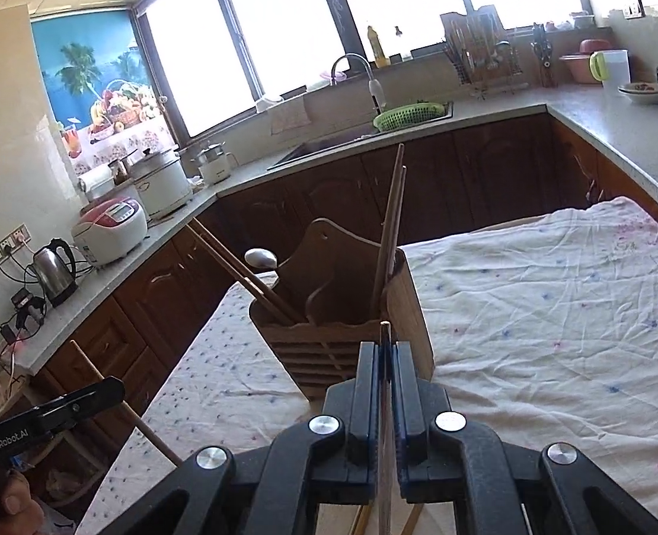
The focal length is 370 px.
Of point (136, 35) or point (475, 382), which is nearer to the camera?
point (475, 382)

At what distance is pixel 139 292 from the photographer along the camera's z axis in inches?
46.27

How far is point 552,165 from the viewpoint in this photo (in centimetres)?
108.8

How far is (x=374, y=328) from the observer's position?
0.977 ft

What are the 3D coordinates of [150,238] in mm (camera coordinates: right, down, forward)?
(-725, -110, 1350)

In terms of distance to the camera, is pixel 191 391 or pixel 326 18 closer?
pixel 191 391

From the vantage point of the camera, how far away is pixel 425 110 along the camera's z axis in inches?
49.56

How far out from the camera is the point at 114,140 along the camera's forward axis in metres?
1.80

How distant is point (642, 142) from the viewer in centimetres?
49.4

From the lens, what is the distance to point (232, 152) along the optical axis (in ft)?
6.86

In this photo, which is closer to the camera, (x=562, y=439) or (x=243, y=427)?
(x=562, y=439)

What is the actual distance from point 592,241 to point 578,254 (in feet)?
0.12

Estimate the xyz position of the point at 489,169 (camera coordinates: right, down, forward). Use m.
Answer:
(0.572, -0.353, 1.188)

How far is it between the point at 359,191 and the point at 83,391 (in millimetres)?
1296

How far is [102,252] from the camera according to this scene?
1.21 meters

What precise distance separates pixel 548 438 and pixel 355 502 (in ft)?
0.88

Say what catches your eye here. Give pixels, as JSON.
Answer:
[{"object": "thin metal utensil", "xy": [385, 473]}]

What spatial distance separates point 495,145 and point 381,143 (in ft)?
1.35
